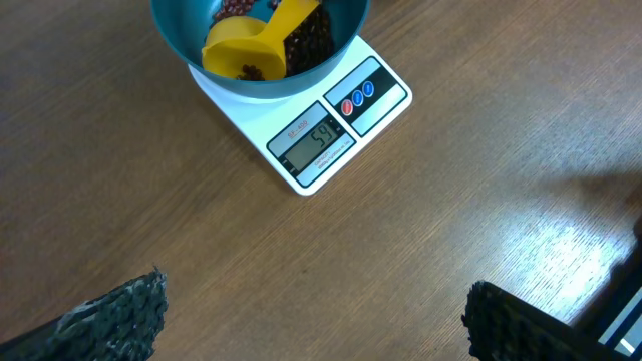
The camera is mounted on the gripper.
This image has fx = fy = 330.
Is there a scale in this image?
Yep
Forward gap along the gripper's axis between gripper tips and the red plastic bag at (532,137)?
I don't see the red plastic bag anywhere in the frame.
